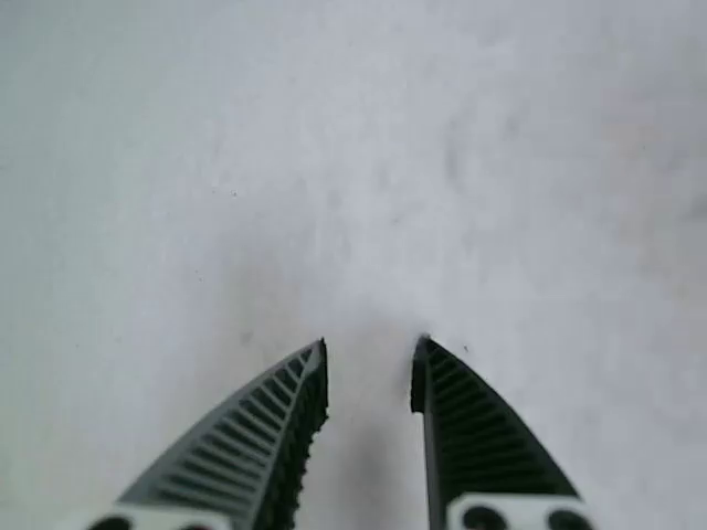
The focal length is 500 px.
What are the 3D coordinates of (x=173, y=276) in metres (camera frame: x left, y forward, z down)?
(0.062, 0.187, 0.007)

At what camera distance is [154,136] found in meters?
0.206

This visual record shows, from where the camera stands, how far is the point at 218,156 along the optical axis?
19.2 centimetres

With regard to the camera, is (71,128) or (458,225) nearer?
(458,225)

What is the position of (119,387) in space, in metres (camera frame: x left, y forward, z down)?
(0.081, 0.185, 0.047)

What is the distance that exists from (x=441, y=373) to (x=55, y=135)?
0.204 meters

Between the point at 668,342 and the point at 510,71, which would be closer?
the point at 668,342

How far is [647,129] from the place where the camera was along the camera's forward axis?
0.474ft

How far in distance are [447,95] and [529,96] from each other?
26 millimetres

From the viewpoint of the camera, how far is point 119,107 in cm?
21.6

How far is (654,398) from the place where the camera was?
128mm

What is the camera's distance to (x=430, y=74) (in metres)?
0.172

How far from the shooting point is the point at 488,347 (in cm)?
14.4

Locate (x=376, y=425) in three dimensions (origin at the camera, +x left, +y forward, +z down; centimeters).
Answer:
(-1.0, 15.0, 5.0)

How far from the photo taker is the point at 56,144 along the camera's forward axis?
0.224 meters

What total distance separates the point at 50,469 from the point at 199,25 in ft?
0.605

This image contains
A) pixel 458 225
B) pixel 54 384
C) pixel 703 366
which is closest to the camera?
pixel 703 366

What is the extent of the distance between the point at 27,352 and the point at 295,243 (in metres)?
0.123

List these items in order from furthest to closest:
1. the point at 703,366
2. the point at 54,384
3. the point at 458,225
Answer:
the point at 54,384, the point at 458,225, the point at 703,366

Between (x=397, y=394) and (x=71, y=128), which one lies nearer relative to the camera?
(x=397, y=394)

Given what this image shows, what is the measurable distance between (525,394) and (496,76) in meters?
0.100

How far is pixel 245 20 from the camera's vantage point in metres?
0.204

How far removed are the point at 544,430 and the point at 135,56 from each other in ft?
0.703
